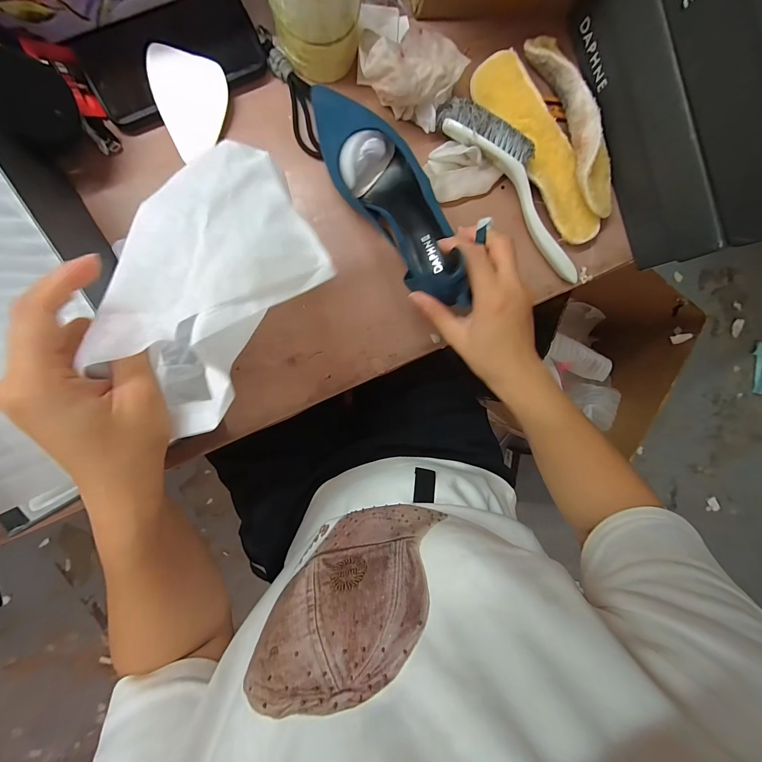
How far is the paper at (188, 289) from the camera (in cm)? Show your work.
Edges: (262, 149), (91, 372)
Real span across the line of sight ≈ 15.6 cm
Span in the image = √((262 - 91)² + (372 - 149)²) = 281 px
Focal length ≈ 330 px
Distance = focal length · real span / span in the image = 330 · 15.6 / 281 = 18.3 cm
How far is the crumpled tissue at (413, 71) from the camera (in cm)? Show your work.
Edges: (358, 45), (452, 93)
Real span across the line of sight ≈ 10.3 cm
Span in the image = √((452 - 358)² + (93 - 45)²) = 106 px
Distance = focal length · real span / span in the image = 330 · 10.3 / 106 = 32.1 cm
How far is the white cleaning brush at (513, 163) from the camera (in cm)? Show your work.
Edges: (439, 108), (578, 278)
Real span across the line of sight ≈ 23.4 cm
Span in the image = √((578 - 439)² + (278 - 108)²) = 220 px
Distance = focal length · real span / span in the image = 330 · 23.4 / 220 = 35.1 cm
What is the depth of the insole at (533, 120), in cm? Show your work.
Edges: (485, 60), (592, 239)
Real span across the line of sight ≈ 23.2 cm
Span in the image = √((592 - 485)² + (239 - 60)²) = 209 px
Distance = focal length · real span / span in the image = 330 · 23.2 / 209 = 36.6 cm
